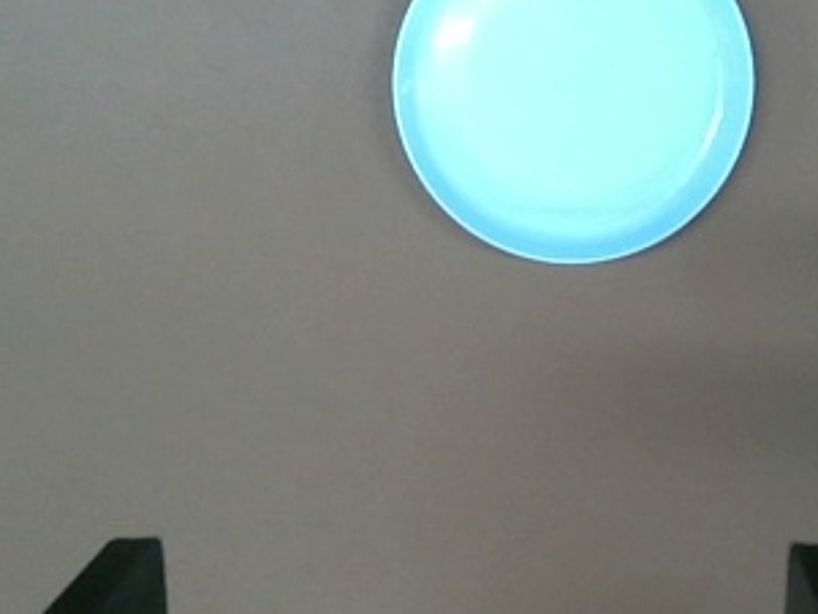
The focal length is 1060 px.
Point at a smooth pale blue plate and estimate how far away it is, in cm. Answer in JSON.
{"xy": [572, 58], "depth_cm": 55.2}
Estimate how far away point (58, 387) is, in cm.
57.9
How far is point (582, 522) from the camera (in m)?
0.585
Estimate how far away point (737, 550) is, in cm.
58.6
